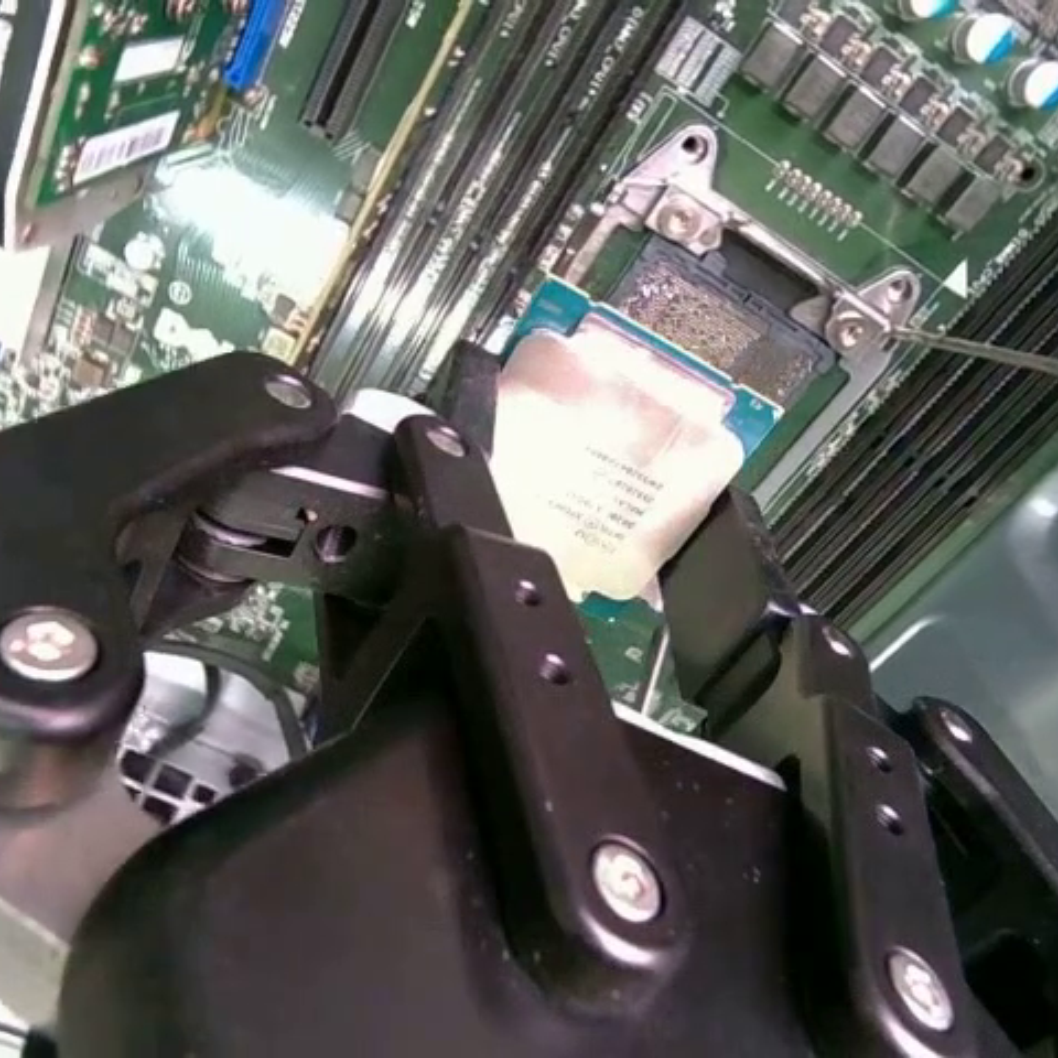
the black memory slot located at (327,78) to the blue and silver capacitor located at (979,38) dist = 12.3 cm
